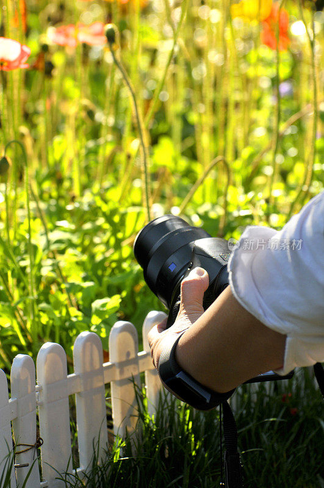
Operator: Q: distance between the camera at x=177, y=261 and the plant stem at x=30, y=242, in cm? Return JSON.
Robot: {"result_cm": 24.4}
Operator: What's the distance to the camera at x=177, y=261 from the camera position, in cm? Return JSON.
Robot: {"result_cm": 83.8}
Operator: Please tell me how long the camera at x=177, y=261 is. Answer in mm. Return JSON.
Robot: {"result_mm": 191}
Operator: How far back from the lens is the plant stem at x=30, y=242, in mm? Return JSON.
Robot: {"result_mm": 1019}
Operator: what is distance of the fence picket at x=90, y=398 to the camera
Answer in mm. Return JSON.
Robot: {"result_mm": 942}
